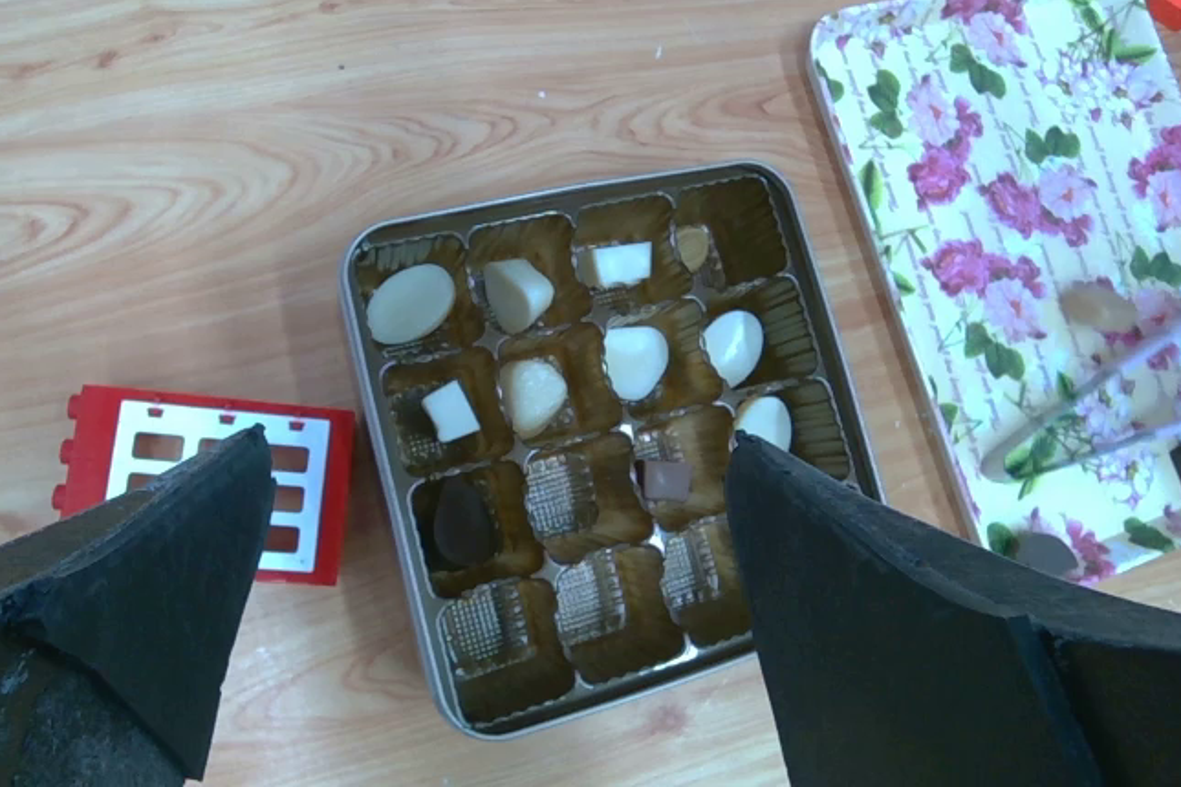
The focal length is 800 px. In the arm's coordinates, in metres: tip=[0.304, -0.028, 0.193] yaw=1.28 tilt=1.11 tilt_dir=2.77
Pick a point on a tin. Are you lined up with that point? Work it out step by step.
Tin: at (639, 626)
Going straight down, the gripper lands at: (430, 484)
Offset right in the picture ≈ 0.084 m
Offset up in the picture ≈ -0.052 m
Picture right, in the arm's axes = (cos(yaw), sin(yaw)) = (cos(1.28), sin(1.28)) = (0.287, 0.958)
Picture up, in the arm's axes = (-sin(yaw), cos(yaw)) = (-0.958, 0.287)
Move = offset right × picture right + offset up × picture up = 0.084 × (0.287, 0.958) + (-0.052) × (-0.958, 0.287) = (0.074, 0.066) m
New position = tip + move = (0.304, -0.028) + (0.074, 0.066) = (0.378, 0.038) m
Distance to move = √(0.074² + 0.066²) = 0.099 m
Lined up (within 0.02 m)? 0.099 ≥ 0.02, so no
